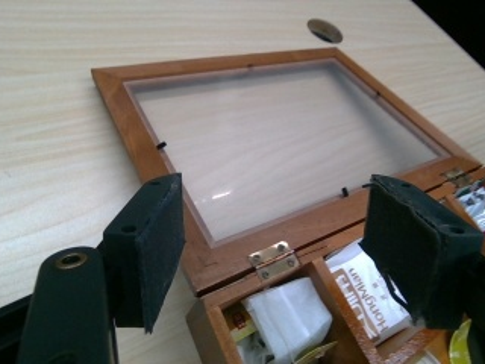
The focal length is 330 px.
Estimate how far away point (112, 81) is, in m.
0.246
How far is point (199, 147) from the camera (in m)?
0.257
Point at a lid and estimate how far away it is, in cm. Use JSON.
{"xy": [276, 126], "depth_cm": 29.6}
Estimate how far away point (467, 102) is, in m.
0.424
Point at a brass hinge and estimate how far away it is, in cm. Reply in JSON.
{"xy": [273, 261], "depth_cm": 16.9}
